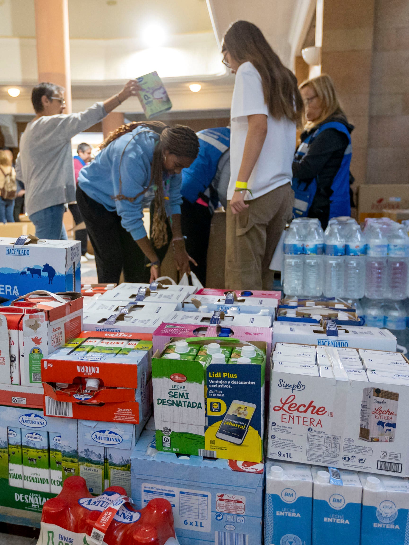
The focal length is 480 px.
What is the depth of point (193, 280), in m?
2.373
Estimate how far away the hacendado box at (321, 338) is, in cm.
142.0
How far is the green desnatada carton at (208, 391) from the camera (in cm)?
115.7
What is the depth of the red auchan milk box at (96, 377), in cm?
122.6
